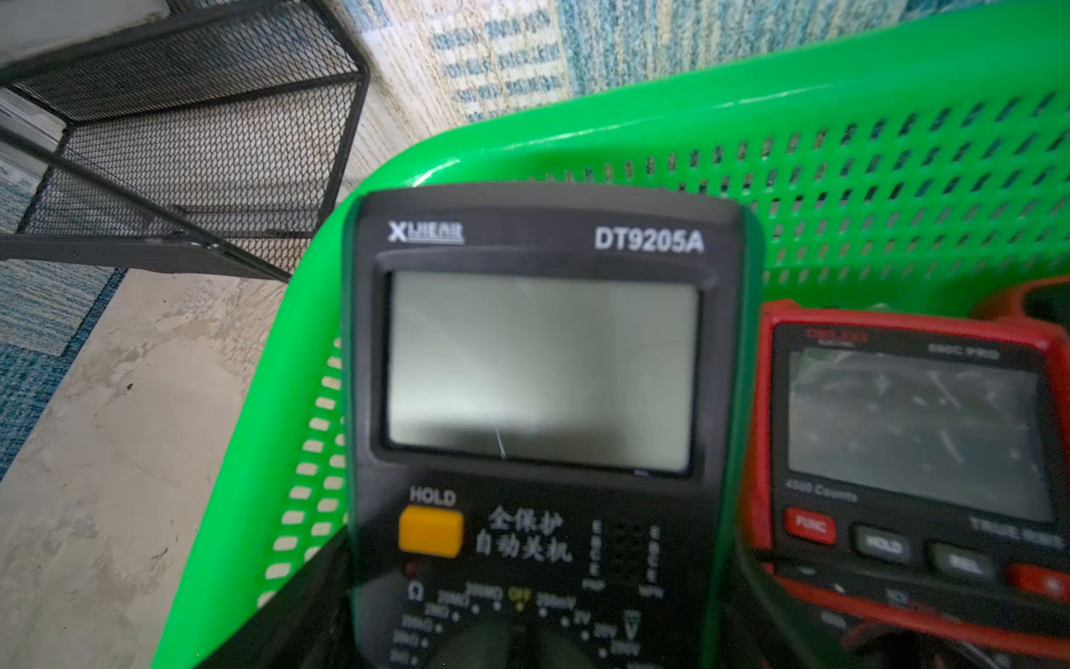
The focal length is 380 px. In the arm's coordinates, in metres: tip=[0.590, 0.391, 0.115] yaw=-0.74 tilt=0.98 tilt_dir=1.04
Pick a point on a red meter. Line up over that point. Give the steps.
Red meter: at (914, 441)
Where the gripper would land: (530, 547)
Error right in the picture ≈ 0.105 m
Error up in the picture ≈ 0.027 m
Picture right, in the arm's axes = (cos(yaw), sin(yaw)) = (cos(-0.74), sin(-0.74)) = (0.738, -0.674)
Picture up, in the arm's axes = (-sin(yaw), cos(yaw)) = (0.674, 0.738)
Move = error right · picture right + error up · picture up = 0.105 · (0.738, -0.674) + 0.027 · (0.674, 0.738) = (0.096, -0.051) m
New position = tip + move = (0.590, 0.391) + (0.096, -0.051) = (0.686, 0.340) m
Length of the move = √(0.096² + (-0.051)²) = 0.109 m
Lined up to begin with (within 0.02 m)? 0.109 ≥ 0.02, so no
